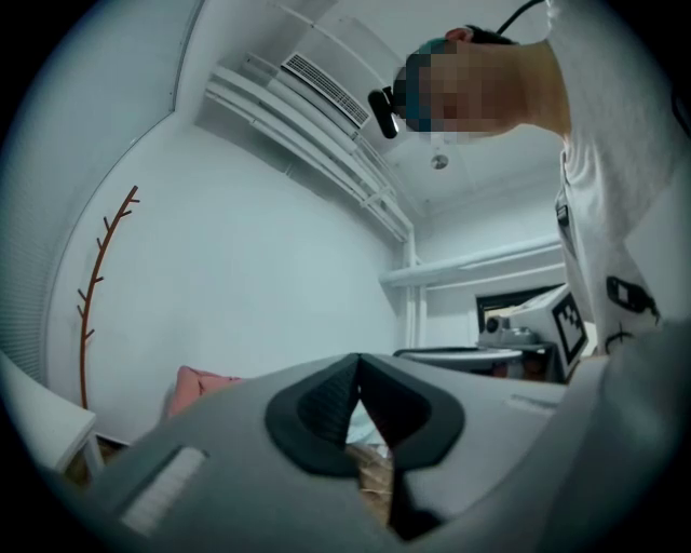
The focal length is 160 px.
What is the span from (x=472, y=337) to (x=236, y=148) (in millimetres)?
3226

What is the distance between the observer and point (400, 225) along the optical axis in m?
2.245

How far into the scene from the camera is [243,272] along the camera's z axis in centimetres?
108.9

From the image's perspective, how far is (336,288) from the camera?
67.20 inches

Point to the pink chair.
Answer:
[200, 387]

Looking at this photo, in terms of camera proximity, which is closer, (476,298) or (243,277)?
(243,277)

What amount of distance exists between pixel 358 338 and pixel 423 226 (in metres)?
1.902

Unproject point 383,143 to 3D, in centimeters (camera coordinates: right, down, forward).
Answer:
(37.8, -159.9, 160.8)

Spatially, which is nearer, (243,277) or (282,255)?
(243,277)

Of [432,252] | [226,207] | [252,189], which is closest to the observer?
[226,207]

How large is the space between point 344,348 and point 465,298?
1620 millimetres

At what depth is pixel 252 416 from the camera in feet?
0.151

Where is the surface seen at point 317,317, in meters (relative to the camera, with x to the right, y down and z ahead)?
(-0.321, 0.380, 1.492)

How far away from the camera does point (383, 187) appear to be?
1.681 metres

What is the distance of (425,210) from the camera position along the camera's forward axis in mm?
2372

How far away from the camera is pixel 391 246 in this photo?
8.751ft

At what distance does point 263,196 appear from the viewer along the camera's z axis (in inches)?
50.06

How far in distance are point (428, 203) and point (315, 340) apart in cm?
255.1
